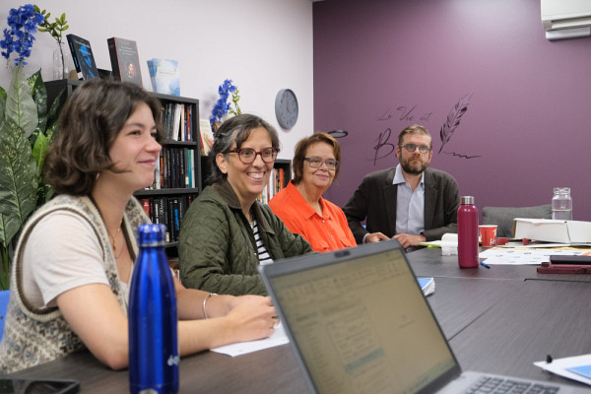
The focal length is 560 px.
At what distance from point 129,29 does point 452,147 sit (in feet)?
9.13

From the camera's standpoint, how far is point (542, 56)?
449cm

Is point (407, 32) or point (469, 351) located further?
point (407, 32)

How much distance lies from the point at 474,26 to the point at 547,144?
117 cm

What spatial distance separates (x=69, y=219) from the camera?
3.71 feet

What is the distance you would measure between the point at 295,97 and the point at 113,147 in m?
3.95

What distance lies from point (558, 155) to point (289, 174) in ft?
7.06

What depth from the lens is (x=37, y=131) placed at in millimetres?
2615

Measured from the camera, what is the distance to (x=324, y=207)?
9.74 feet

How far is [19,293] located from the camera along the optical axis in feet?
3.81

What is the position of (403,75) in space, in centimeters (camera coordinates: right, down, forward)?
(97, -109, 503)

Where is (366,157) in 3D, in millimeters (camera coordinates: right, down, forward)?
(661, -369, 5176)

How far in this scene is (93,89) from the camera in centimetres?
129

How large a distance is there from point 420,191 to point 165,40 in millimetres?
1974

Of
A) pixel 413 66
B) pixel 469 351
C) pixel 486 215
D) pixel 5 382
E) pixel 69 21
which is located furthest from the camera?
pixel 413 66

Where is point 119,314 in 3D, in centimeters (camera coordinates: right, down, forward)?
(-32, 22, 102)

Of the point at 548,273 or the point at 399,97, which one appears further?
the point at 399,97

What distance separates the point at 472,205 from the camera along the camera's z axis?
6.81 feet

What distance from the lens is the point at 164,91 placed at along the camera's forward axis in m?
3.44

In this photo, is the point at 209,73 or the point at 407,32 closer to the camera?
the point at 209,73

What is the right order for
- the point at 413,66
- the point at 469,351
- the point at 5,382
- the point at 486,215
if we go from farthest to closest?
the point at 413,66 > the point at 486,215 > the point at 469,351 > the point at 5,382

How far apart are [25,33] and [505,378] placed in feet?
8.60

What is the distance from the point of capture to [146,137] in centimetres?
133
